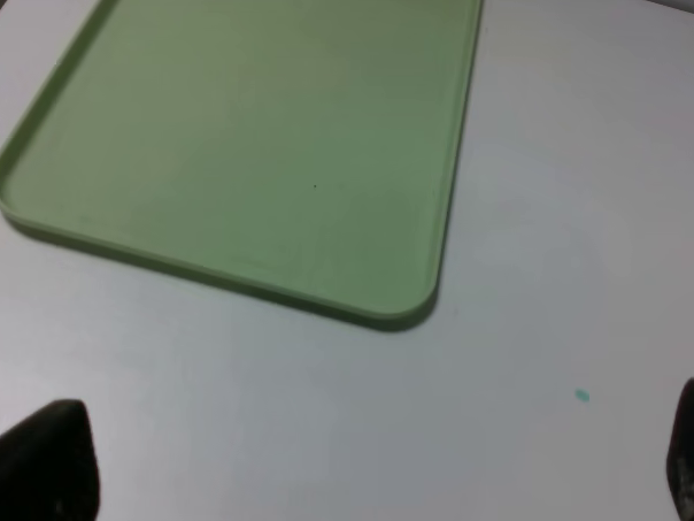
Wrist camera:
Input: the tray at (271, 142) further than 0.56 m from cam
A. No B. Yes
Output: A. No
